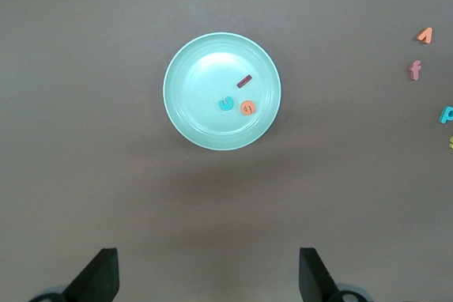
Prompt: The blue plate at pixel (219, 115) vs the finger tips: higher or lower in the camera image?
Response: higher

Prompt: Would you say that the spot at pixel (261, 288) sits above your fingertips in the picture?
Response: no

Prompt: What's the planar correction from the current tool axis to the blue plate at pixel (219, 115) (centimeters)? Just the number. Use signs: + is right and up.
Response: -0.8, 7.0

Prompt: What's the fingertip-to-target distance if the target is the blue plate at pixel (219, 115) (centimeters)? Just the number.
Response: 39.4

